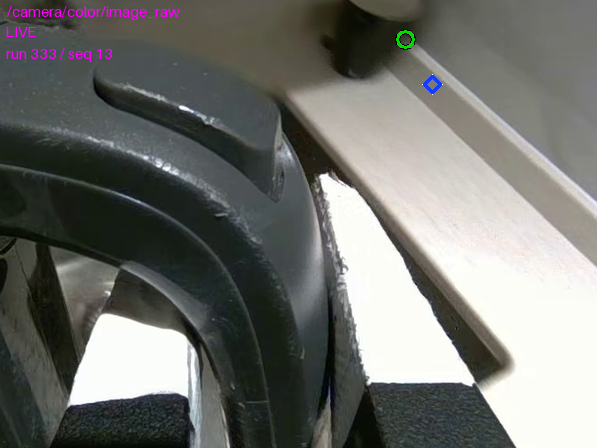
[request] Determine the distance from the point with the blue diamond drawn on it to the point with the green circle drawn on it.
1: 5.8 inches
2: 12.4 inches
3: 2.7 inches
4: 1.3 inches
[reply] 3
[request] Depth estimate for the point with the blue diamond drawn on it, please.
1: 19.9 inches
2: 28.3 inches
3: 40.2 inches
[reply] 2
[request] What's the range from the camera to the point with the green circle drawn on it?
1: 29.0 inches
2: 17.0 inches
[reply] 1
